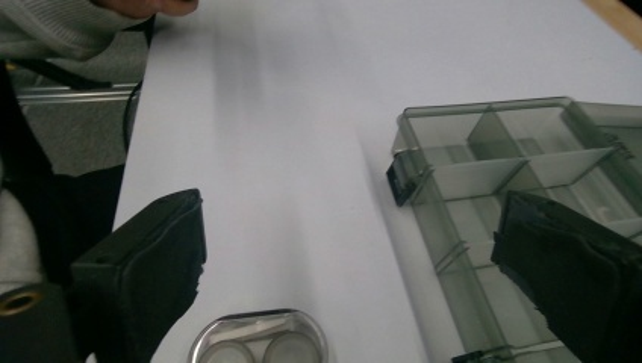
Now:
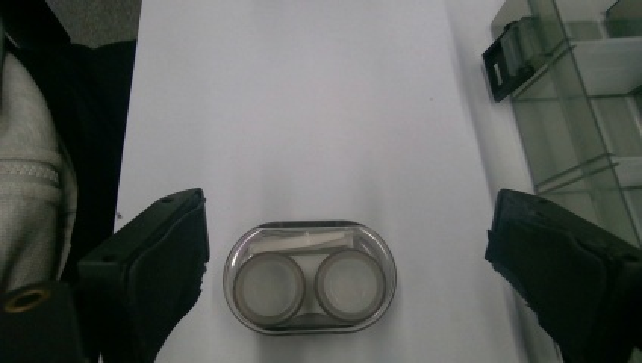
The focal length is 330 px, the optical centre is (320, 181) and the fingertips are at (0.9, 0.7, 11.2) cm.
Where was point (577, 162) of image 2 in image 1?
[448, 249]
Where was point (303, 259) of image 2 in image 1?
[253, 345]
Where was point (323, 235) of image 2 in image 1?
[269, 321]
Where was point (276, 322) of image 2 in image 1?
out of view
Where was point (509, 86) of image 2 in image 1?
[404, 196]
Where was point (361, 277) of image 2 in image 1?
[300, 356]
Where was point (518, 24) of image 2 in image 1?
[401, 155]
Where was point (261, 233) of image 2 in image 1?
[219, 325]
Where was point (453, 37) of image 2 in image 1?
[365, 158]
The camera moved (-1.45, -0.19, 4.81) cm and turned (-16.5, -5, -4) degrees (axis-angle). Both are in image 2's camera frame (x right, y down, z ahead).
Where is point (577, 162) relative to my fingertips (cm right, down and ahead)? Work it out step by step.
Match in image 1: (448, 249)
Lens distortion: small
With the camera's turn undone = (448, 249) rotated by (16.5, 5, 4) degrees = (477, 164)
Disparity in x = 477 - 577 = -100 px
Pixels from centre = 477 - 320 = 157 px
Depth = (focal length * move right - pixels from centre * move ahead) / disparity = (330 * (-1.45) - 157 * 4.81) / (-100) = (-478.5 - 755.17) / (-100) = -1233.67 / (-100) = 12.3 cm
Right of the camera = (x - centre x) * depth / focal length = (577 - 320) * 12.3 / 330 = 9.6 cm
Down from the camera = (y - centre y) * depth / focal length = (162 - 181) * 12.3 / 330 = -0.7 cm
Offset = (right, down, depth) - fingertips = (9.6, -0.7, 12.3) - (0.9, 0.7, 11.2) = (8.7, -1.4, 1.1) cm
Between the fingers? no
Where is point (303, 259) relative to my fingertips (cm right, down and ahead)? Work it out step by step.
Match in image 1: (253, 345)
Lens distortion: small
With the camera's turn undone = (253, 345) rotated by (16.5, 5, 4) degrees = (280, 234)
Disparity in y = 234 - 259 = -25 px
Pixels from centre = 234 - 181 = 53 px
Depth = (focal length * move down - pixels from centre * move ahead) / disparity = (330 * (-0.19) - 53 * 4.81) / (-25) = (-62.7 - 254.93) / (-25) = -317.63 / (-25) = 12.7 cm
Right of the camera = (x - centre x) * depth / focal length = (303 - 320) * 12.7 / 330 = -0.7 cm
Down from the camera = (y - centre y) * depth / focal length = (259 - 181) * 12.7 / 330 = 3.0 cm
Offset = (right, down, depth) - fingertips = (-0.7, 3.0, 12.7) - (0.9, 0.7, 11.2) = (-1.6, 2.3, 1.5) cm
Between the fingers? no
